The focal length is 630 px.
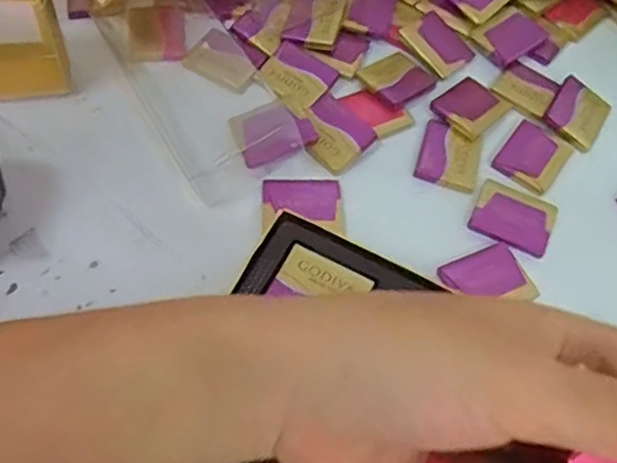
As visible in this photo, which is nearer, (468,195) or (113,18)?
(468,195)

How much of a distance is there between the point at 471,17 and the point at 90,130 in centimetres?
23.6

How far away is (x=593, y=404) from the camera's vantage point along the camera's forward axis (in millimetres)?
136

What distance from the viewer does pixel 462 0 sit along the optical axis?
39.0cm

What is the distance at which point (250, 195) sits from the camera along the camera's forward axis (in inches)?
12.48

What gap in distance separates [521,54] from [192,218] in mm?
223

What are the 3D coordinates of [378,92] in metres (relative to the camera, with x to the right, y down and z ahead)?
(0.039, -0.078, 0.351)

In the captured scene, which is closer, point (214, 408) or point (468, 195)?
point (214, 408)

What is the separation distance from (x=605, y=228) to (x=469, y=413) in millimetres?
220

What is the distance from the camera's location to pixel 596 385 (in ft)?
0.450

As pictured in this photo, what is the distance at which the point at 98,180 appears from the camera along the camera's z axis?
0.314 meters

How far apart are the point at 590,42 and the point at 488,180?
5.49 inches

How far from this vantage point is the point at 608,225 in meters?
0.324

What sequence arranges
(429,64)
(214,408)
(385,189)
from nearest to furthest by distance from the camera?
(214,408), (385,189), (429,64)

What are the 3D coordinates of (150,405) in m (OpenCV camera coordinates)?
(-0.042, 0.046, 0.166)

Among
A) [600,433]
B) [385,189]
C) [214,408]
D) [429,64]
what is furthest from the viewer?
[429,64]

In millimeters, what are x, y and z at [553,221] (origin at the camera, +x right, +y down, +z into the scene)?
(125, -5, 322)

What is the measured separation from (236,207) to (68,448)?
0.539 ft

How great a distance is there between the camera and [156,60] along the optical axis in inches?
14.19

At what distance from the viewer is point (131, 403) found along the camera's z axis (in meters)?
0.167

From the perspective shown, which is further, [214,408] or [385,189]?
[385,189]

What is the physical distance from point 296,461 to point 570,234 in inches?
8.35

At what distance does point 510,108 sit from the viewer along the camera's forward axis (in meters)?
0.361
